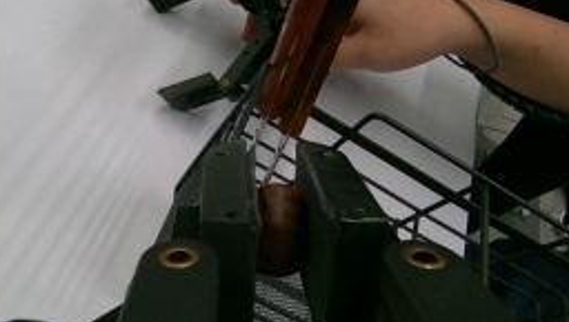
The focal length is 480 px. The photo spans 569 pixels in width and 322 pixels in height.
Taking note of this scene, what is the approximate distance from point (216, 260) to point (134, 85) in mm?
275

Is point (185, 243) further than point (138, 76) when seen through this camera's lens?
No

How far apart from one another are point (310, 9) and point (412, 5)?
184 millimetres

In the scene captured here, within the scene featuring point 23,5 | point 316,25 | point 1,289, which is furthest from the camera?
point 23,5

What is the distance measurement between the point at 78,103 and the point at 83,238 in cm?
8.9

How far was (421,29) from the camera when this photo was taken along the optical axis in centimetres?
33.1

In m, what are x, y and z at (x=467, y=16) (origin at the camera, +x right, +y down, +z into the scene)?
(0.120, -0.096, 0.334)

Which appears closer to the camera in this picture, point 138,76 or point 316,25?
point 316,25

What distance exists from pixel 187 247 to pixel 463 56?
0.33m

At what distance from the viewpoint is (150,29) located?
348 mm

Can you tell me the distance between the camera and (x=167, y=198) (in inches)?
11.75

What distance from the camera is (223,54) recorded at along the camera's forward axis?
0.37m

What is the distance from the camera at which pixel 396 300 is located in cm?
6.9

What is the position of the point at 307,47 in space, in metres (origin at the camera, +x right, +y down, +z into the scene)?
(0.008, -0.042, 0.179)

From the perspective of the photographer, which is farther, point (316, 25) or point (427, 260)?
point (316, 25)

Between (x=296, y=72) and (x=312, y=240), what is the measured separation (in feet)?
0.35

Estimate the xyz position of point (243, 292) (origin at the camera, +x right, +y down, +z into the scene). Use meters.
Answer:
(-0.007, 0.022, 0.080)

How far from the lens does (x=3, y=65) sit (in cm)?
28.0

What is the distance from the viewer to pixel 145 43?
1.118 ft

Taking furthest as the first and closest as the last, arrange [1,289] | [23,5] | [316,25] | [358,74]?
[358,74] > [23,5] > [1,289] > [316,25]

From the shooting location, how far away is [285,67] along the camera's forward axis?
0.602 ft

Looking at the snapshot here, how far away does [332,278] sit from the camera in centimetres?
8.0

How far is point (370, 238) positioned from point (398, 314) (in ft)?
0.04
